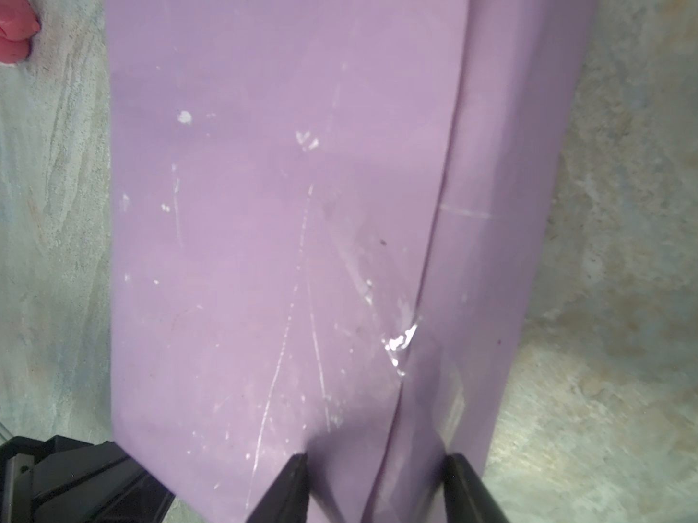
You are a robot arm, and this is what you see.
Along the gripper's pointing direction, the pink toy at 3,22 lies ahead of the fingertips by 266 mm.
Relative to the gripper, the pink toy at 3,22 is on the left.
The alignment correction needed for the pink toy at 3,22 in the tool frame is 300 mm to the left and 151 mm up.
